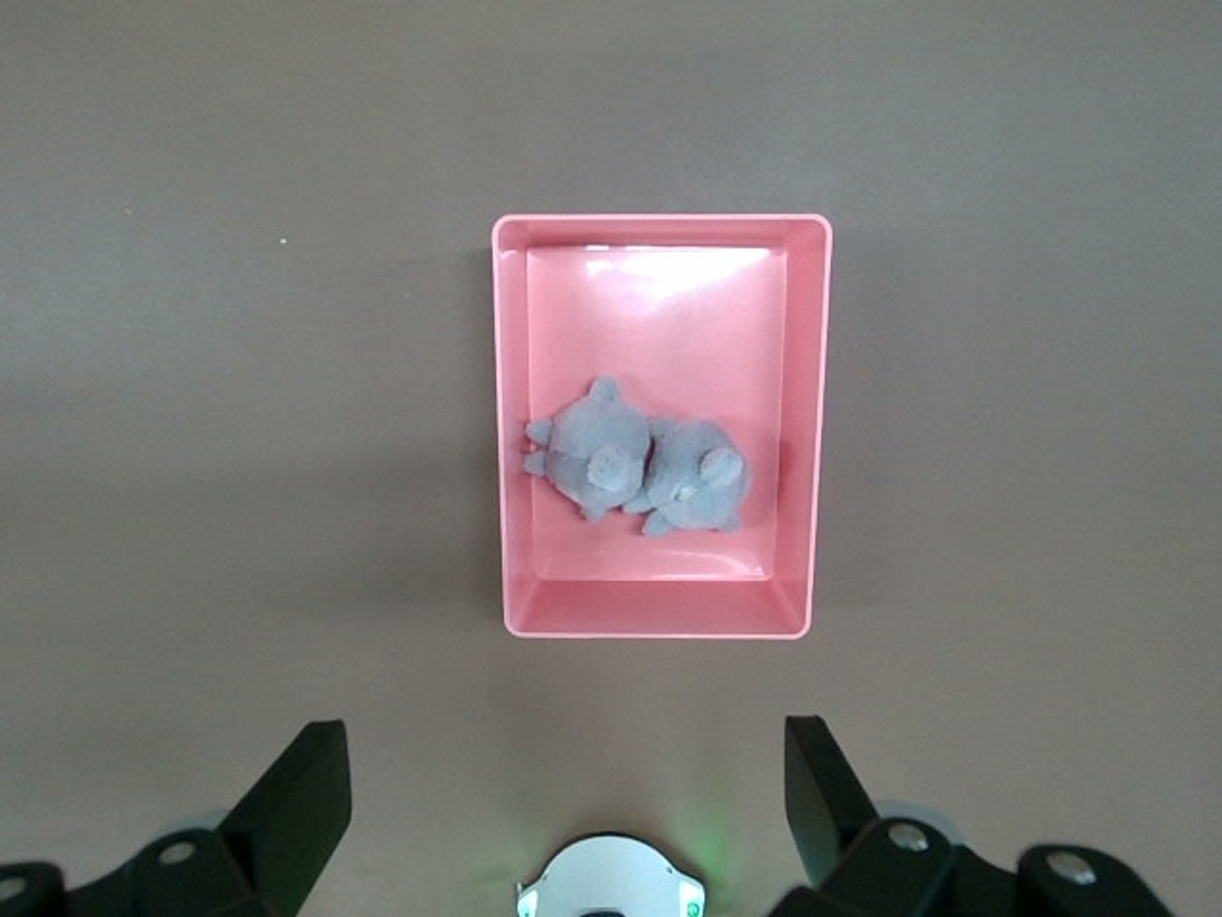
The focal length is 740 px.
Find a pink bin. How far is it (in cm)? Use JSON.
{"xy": [810, 419], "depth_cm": 56.8}
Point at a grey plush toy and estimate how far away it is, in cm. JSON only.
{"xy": [634, 467], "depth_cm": 58.7}
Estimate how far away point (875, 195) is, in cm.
60.2
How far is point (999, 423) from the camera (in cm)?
63.9
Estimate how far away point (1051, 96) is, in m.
0.583
